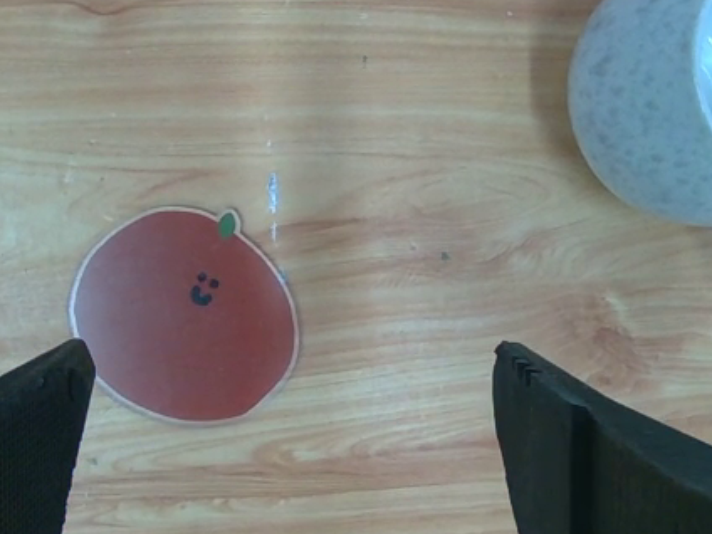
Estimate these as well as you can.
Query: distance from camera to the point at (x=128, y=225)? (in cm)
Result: 27.0cm
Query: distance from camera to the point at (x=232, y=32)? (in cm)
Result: 26.9cm
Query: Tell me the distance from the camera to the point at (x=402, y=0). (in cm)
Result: 27.6cm
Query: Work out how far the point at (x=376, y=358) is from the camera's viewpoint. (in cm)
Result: 28.8cm
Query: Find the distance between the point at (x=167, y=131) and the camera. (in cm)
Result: 26.9cm
